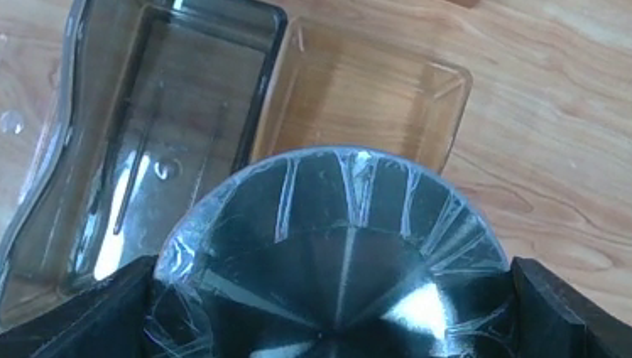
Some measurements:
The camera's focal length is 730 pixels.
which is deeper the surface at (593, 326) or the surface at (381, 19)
surface at (381, 19)
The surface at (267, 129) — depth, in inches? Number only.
13.3
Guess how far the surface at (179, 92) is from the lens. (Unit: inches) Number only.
14.4
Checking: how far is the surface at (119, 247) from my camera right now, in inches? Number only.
14.4
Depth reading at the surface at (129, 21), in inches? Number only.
14.1
